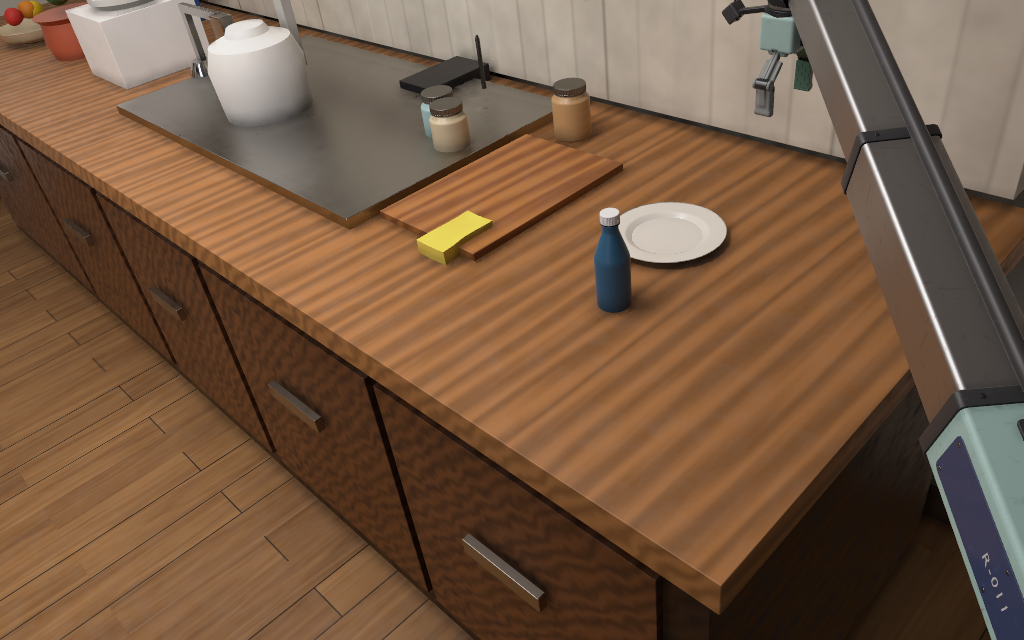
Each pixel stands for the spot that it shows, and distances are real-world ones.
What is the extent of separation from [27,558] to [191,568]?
1.715 ft

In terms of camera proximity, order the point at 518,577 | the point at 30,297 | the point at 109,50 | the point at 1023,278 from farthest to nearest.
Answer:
1. the point at 30,297
2. the point at 109,50
3. the point at 1023,278
4. the point at 518,577

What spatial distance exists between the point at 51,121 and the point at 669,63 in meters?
1.896

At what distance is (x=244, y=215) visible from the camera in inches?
71.68

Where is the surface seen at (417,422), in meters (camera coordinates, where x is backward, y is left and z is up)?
(-1.470, 0.173, -0.187)

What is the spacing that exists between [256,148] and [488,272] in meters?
0.883

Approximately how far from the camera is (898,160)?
0.781 m

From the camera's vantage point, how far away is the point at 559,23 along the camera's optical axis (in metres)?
2.035

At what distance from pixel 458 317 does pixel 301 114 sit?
108.5 cm

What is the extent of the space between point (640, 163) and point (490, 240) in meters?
0.444

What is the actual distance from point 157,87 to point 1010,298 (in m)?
2.615

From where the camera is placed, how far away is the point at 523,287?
1459 millimetres

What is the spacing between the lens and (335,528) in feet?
7.466

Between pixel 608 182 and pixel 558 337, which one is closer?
pixel 558 337

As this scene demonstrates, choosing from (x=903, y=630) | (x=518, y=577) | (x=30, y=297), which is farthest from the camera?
(x=30, y=297)

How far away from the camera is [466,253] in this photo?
1.550 m

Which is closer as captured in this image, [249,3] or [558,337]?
[558,337]

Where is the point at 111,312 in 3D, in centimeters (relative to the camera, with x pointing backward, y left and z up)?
(-333.6, 166.1, 3.1)

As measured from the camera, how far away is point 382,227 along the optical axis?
1700 mm

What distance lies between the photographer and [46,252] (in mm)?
3811

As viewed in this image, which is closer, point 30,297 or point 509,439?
point 509,439

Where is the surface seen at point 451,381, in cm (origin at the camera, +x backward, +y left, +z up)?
(-127.3, 9.6, -9.7)

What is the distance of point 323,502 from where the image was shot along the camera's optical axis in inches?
92.43
